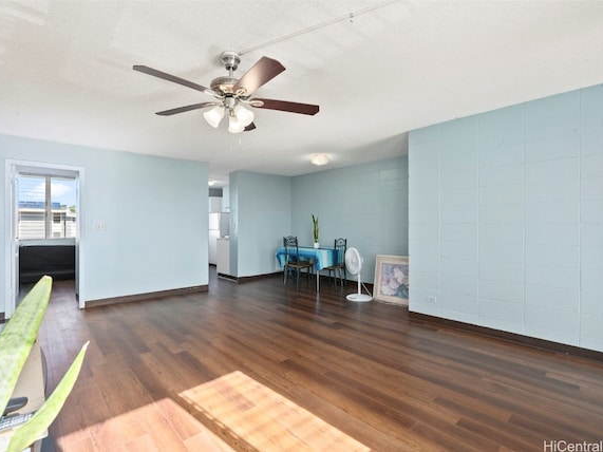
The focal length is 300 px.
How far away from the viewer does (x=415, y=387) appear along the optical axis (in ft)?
7.74

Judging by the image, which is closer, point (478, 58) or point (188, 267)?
point (478, 58)

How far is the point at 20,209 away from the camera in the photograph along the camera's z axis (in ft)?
20.6

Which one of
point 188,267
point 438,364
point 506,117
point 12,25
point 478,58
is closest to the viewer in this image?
point 12,25

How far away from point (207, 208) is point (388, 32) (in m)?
4.59

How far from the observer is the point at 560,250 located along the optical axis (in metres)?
2.99

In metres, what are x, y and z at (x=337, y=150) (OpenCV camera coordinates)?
(0.60, -1.26, 5.01)

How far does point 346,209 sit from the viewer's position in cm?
646

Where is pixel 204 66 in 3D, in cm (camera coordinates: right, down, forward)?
(-75, -124, 229)

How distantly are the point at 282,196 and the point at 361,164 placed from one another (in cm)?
223

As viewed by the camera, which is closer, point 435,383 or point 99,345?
point 435,383

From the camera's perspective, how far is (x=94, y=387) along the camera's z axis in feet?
7.54

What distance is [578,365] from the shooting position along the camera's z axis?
2728 mm

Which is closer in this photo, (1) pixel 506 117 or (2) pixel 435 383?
(2) pixel 435 383

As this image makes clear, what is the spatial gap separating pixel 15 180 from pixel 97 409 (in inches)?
146

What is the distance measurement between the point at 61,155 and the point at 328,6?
4.43m

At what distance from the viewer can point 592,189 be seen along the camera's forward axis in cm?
284

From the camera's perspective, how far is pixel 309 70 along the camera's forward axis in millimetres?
2384

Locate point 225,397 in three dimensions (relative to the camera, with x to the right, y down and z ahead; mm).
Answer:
(-567, 1277, 2202)

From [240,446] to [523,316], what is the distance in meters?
3.06

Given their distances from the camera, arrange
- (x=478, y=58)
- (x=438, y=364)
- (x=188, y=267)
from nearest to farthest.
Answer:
1. (x=478, y=58)
2. (x=438, y=364)
3. (x=188, y=267)

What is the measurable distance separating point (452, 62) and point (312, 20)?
1.21m

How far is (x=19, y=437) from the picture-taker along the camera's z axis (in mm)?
376
